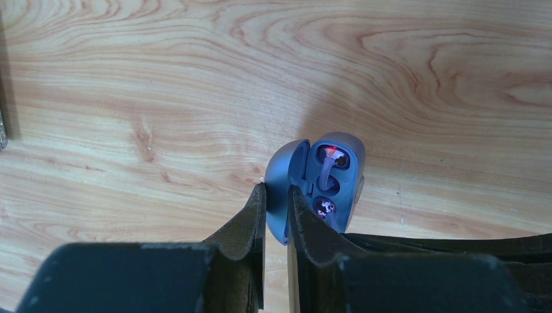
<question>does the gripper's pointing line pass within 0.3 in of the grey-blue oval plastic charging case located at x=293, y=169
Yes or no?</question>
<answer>No.</answer>
